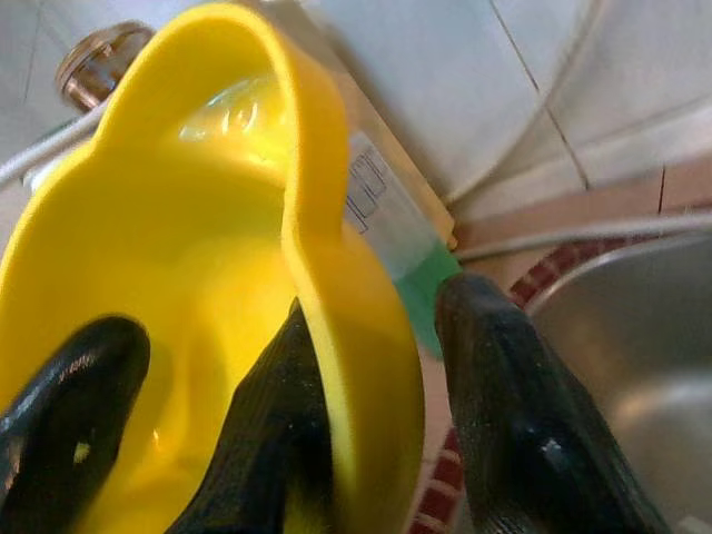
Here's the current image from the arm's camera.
(1) Tell me how far into the scene the surface at (527, 263) sits, measured from the camera.
Solution: around 355 millimeters
(2) Give the depth of the surface at (384, 462) relative to the camera.
Solution: around 63 millimeters
(3) Depth of the surface at (305, 219) from the viewer?
Solution: around 64 millimeters
(4) What depth would a depth sensor at the camera report for the surface at (604, 22)?
Solution: around 295 millimeters
(5) Is the gap between the camera and the surface at (28, 474) smaller than 200 millimeters? Answer yes or no.
Solution: yes
